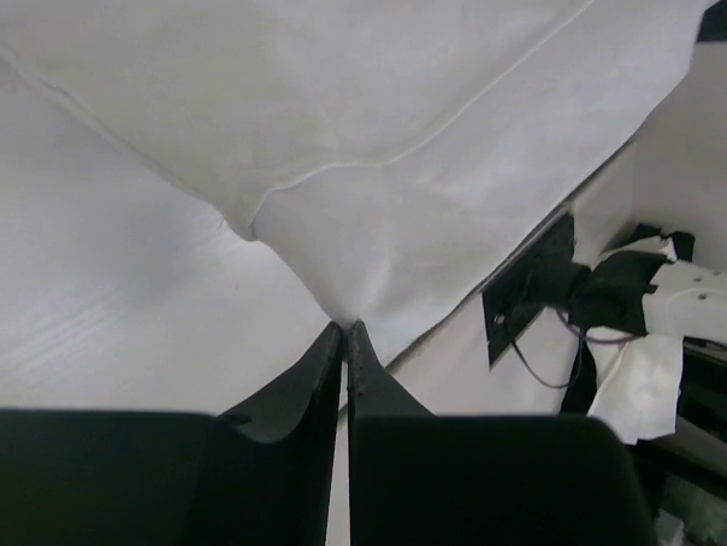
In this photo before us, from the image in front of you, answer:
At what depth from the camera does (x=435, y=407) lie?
1.723 feet

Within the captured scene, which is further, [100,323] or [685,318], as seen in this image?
[685,318]

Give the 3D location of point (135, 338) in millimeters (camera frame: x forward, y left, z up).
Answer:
(281, 136, -39)

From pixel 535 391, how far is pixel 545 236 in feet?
0.859

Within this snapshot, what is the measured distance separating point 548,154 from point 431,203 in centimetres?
7.3

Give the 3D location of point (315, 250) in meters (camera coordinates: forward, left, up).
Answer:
(0.180, 0.018, 0.009)

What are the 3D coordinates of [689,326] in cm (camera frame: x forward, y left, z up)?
(44.1, -30.7, -5.0)

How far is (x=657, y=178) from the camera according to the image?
0.701 metres

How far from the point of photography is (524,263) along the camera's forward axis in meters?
0.560

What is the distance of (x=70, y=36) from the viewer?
0.709 ft

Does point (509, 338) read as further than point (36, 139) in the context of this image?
Yes

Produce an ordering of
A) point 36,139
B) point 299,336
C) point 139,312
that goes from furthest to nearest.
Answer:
point 299,336 > point 139,312 > point 36,139

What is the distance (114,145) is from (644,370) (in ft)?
2.552

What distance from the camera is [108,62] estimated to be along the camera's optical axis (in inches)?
8.84

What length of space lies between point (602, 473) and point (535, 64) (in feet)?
0.751

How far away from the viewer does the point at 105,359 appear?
27.3 centimetres

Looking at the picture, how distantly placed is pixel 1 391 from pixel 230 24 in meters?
0.223

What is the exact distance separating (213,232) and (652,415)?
78.5 cm

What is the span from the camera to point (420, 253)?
19.6 cm

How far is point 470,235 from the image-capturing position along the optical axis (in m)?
0.214

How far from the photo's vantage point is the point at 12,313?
9.26 inches

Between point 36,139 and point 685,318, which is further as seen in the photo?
point 685,318

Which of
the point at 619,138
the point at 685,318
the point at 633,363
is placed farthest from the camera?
the point at 633,363
